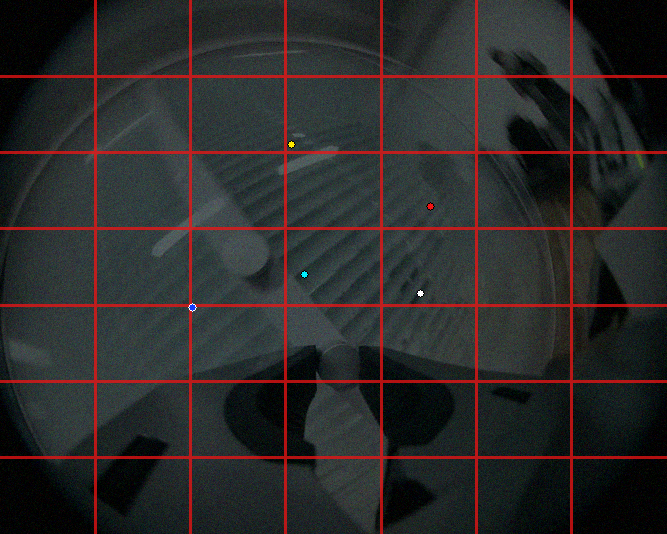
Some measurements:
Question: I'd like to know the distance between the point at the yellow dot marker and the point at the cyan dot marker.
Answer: 0.200 meters

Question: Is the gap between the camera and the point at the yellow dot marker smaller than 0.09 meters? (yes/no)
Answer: No

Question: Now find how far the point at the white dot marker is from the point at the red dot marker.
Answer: 0.164 meters

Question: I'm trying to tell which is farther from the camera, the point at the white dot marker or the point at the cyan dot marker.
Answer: The point at the white dot marker

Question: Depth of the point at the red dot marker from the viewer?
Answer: 0.250 meters

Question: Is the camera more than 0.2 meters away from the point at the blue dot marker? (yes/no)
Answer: No

